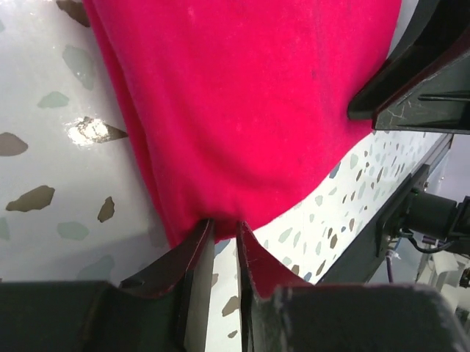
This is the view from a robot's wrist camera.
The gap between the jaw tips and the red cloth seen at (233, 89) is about 7 centimetres.
